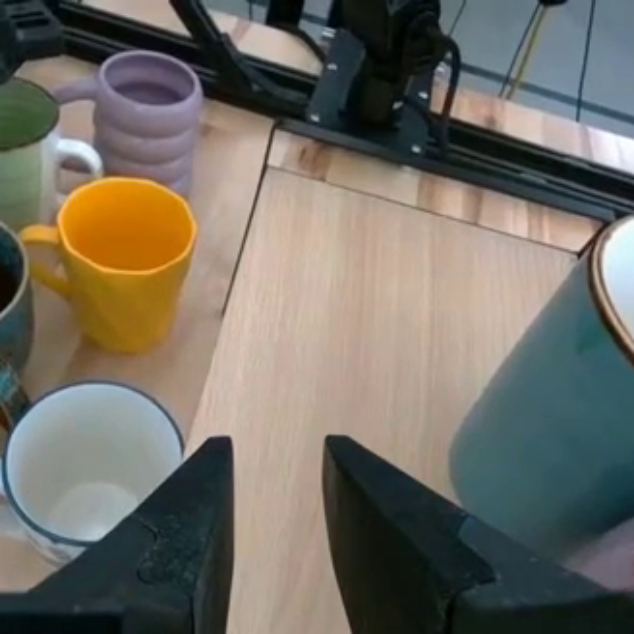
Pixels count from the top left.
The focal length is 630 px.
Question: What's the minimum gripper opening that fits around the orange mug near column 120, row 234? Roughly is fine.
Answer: Approx. 10 centimeters

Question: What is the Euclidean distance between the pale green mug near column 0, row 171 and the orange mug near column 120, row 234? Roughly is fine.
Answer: Approx. 9 centimeters

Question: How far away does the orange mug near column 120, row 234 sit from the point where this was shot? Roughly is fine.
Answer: Approx. 44 centimeters

